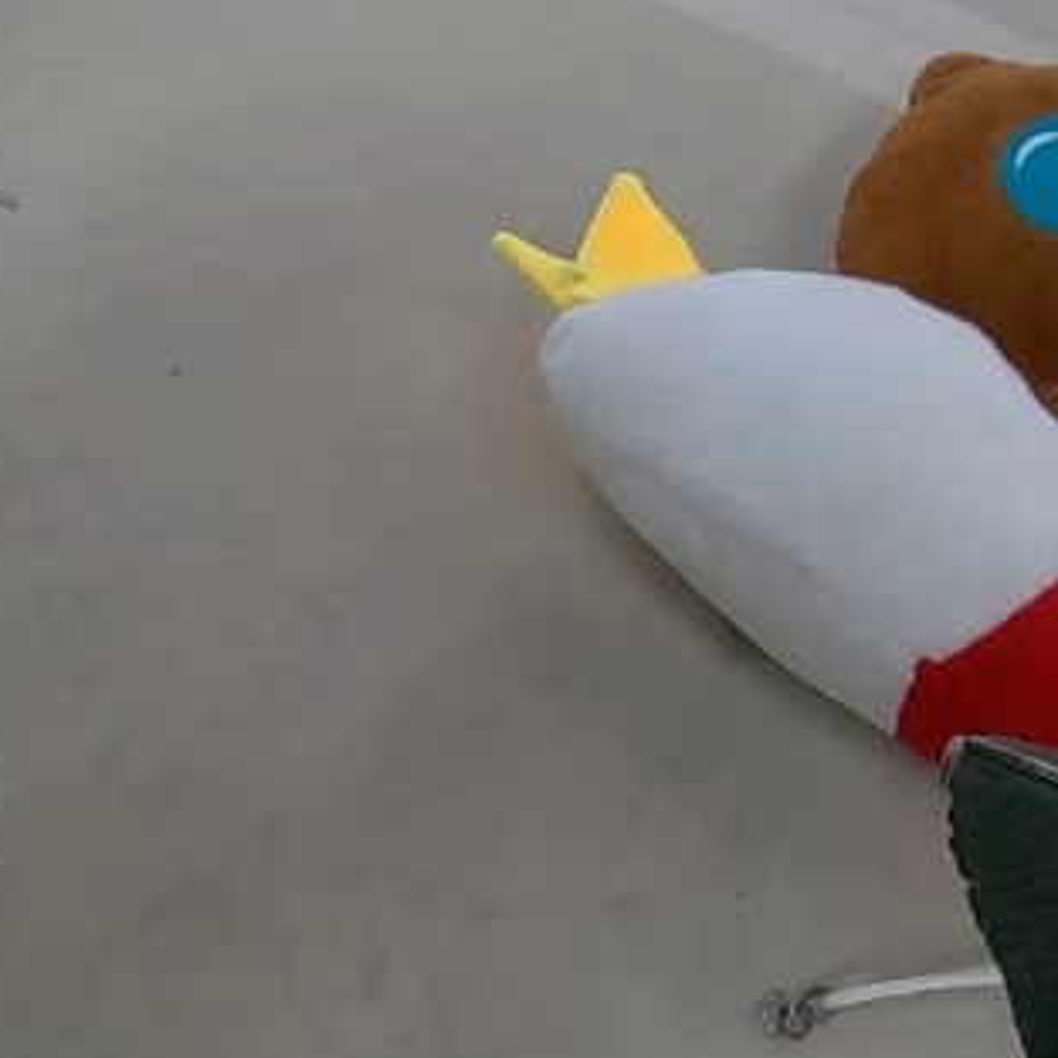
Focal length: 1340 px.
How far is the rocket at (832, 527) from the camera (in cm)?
18.9
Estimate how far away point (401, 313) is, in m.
0.254
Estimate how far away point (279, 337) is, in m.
0.249
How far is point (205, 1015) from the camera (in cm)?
17.6
